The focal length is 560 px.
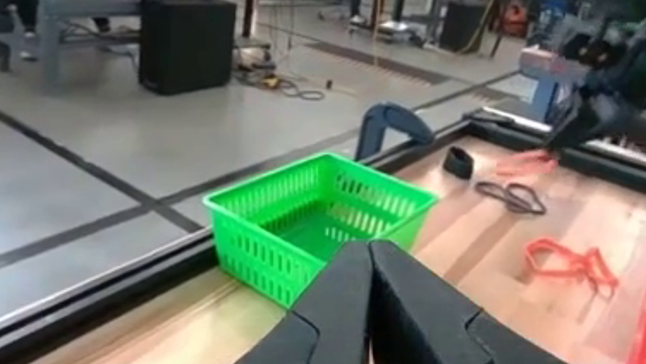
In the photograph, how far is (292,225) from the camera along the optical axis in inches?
18.23

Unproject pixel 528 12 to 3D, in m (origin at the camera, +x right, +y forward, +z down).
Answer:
(1.938, 5.218, -1.600)

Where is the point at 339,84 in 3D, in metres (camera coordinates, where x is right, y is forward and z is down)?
(0.124, 4.302, -0.752)

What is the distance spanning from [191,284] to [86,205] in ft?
6.512

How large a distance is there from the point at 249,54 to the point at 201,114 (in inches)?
48.15

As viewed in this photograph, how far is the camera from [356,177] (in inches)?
18.68

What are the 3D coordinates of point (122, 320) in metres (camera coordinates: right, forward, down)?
(-0.122, 0.339, 0.084)

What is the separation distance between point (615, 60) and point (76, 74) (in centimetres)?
371.0

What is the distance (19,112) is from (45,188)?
36.49 inches

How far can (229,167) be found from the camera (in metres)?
2.698

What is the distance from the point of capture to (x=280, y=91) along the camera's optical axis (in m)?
3.955

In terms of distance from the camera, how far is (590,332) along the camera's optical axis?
15.72 inches

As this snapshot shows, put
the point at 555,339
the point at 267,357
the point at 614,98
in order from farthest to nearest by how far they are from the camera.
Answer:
the point at 614,98, the point at 555,339, the point at 267,357

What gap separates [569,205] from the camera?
60.9 cm

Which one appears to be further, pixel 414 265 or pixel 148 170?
pixel 148 170

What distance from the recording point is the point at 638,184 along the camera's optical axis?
2.243 feet

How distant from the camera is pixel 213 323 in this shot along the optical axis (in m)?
0.348

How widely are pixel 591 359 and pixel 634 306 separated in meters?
0.098

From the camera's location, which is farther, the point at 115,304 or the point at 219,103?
the point at 219,103

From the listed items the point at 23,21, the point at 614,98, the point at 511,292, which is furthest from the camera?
the point at 23,21

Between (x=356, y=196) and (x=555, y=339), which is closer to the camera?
(x=555, y=339)

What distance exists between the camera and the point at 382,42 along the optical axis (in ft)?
18.461
